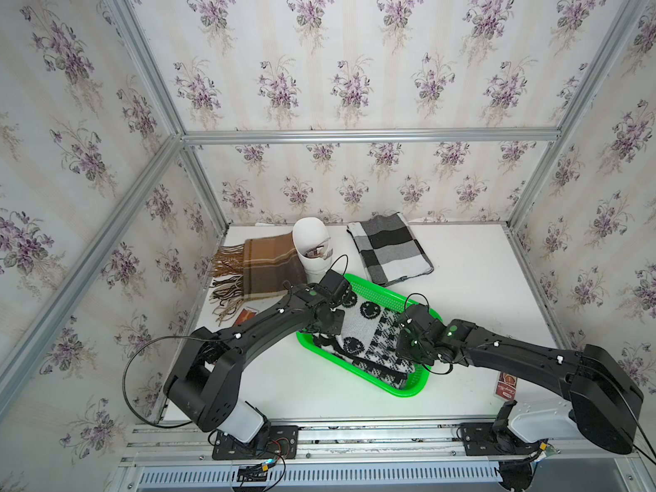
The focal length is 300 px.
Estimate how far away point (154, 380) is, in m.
0.854
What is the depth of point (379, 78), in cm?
87.4
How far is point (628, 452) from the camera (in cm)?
41.9
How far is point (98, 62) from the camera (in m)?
0.665
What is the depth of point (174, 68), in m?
0.825
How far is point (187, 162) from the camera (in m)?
1.010
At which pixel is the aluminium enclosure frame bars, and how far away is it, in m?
(187, 138), 0.955 m
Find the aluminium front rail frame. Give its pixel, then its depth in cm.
(422, 452), 73.7 cm
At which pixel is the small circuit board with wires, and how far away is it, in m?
(253, 472), 0.723 m
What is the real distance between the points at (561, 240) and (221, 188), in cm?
120.7
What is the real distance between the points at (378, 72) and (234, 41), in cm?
38.6
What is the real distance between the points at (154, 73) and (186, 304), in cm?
68.5
